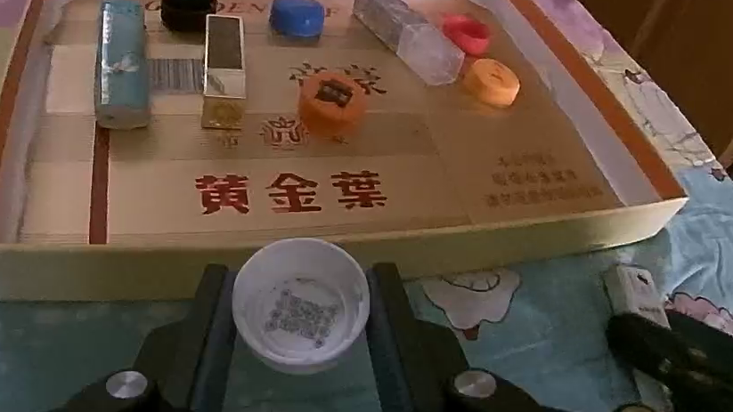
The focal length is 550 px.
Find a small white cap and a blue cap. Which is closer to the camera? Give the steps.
Small white cap: pixel (301, 294), depth ≈ 11.7 cm
Blue cap: pixel (297, 16), depth ≈ 29.0 cm
Compare the depths: 11.7 < 29.0
Closer: small white cap
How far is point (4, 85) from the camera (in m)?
0.18
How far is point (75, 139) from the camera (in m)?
0.21
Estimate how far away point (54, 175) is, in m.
0.20
